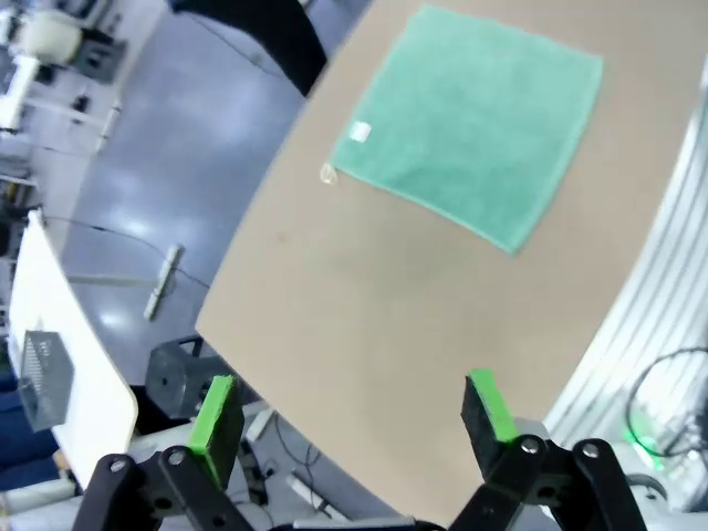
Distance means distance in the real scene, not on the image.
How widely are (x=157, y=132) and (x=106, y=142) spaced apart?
2.516 ft

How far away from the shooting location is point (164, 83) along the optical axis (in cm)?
237.5

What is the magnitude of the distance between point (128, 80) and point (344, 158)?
3025mm

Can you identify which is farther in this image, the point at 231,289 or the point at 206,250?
the point at 206,250

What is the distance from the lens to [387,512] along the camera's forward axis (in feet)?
4.82

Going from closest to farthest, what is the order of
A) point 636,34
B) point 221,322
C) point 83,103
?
point 636,34 < point 221,322 < point 83,103

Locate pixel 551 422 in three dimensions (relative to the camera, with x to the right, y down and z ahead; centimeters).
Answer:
(33.4, 25.3, 58.8)

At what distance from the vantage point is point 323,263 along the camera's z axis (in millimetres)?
644

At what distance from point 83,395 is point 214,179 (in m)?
1.35

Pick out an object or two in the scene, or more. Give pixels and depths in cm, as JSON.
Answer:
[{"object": "basket", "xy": [39, 375], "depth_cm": 101.8}]

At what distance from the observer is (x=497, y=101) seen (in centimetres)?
53.3

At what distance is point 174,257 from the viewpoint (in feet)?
6.89

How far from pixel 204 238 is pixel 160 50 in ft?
5.57

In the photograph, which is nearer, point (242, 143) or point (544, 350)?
point (544, 350)

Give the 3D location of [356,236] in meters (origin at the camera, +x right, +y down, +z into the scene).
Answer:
(0.005, -0.056, 0.621)

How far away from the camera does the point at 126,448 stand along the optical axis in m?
0.90

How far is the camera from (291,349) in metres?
0.66

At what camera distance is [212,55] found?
2.16 meters
